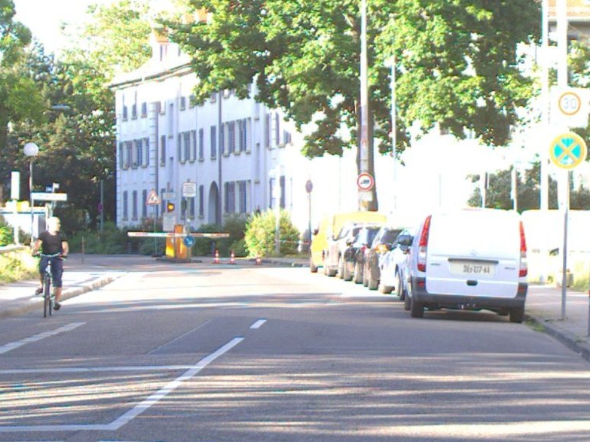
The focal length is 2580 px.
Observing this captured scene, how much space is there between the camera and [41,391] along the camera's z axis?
24391mm

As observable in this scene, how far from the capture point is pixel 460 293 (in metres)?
41.5

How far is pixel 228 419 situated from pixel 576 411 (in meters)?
3.55

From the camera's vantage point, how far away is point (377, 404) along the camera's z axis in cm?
2280

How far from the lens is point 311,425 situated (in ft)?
67.3

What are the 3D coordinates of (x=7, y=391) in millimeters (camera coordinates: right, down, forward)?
(-2729, 1617, 24458)

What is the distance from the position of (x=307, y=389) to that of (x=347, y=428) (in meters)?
4.27

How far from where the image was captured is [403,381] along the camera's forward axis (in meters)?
26.0

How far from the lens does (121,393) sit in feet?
78.5

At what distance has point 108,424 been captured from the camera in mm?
20150

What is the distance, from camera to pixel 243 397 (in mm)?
23240

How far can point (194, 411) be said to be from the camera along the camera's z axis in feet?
69.9

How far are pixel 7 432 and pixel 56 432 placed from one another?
0.39 metres

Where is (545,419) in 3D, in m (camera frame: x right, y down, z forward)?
(2.09, 1.65, 21.61)

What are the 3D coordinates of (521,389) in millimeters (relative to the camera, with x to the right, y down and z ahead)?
(2230, 1651, 25423)
